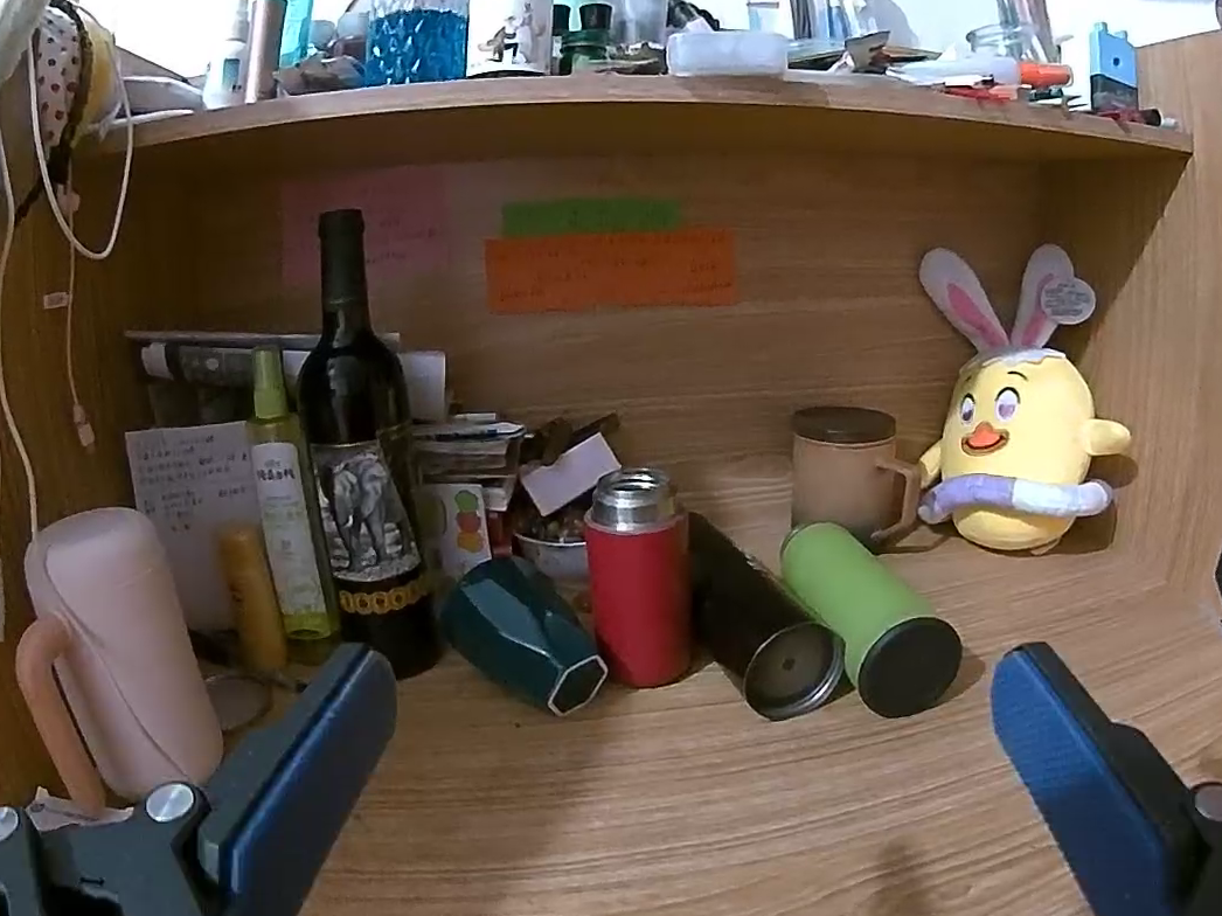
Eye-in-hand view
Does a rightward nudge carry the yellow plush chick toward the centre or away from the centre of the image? away from the centre
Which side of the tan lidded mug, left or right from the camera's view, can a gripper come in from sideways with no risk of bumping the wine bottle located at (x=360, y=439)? right
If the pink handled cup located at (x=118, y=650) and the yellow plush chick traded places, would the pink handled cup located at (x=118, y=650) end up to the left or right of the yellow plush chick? right
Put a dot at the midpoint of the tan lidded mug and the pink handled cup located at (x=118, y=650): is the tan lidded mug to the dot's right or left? right
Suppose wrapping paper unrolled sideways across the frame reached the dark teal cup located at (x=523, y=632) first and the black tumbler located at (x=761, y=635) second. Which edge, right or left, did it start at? left
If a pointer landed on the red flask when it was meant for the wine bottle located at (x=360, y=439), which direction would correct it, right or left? left
